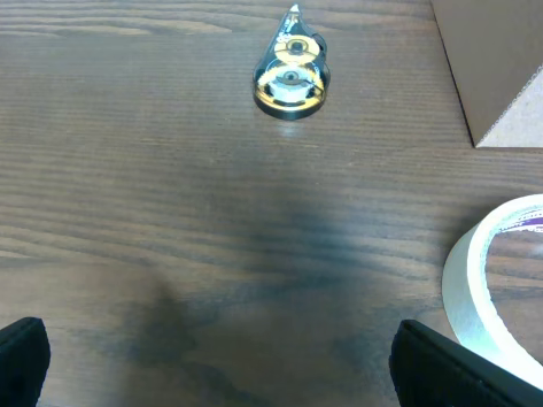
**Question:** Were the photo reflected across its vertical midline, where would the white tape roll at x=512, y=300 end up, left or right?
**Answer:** Left

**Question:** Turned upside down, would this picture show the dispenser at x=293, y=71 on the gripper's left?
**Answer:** Yes

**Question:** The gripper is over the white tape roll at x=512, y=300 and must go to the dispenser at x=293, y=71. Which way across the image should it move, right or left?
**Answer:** Left

